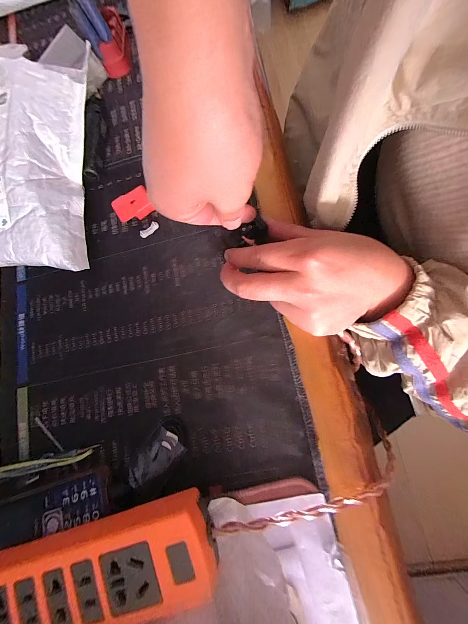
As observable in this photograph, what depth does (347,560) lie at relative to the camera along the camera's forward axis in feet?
0.575

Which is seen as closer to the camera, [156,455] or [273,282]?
[273,282]

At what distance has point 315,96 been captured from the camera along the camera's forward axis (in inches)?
10.87

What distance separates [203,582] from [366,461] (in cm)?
14.1

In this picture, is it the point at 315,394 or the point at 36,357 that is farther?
the point at 36,357

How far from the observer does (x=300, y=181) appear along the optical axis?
32.9cm

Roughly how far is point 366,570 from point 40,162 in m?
0.432

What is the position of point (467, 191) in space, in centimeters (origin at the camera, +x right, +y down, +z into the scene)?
(16.7, -8.6, 17.2)

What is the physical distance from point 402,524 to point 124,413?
3.635 feet

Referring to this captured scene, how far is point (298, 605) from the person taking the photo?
171 mm

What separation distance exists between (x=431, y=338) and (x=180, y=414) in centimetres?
21.1

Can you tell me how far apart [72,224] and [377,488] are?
355 mm

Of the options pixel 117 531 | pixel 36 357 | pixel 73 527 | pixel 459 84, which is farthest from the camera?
pixel 36 357

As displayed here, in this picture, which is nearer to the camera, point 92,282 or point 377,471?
point 377,471

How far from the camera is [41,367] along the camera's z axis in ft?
0.790

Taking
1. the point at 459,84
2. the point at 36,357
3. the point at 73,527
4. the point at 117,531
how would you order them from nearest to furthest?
the point at 459,84
the point at 117,531
the point at 73,527
the point at 36,357

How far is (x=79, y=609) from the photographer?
5.98 inches

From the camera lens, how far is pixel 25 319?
0.836ft

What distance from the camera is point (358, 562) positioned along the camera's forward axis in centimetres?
17.7

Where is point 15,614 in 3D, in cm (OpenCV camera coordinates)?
(-14.1, 19.6, 15.6)

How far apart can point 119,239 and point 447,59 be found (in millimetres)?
275

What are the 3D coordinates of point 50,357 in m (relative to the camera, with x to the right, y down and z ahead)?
(-0.184, 0.046, 0.242)

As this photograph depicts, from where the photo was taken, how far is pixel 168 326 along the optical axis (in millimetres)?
232
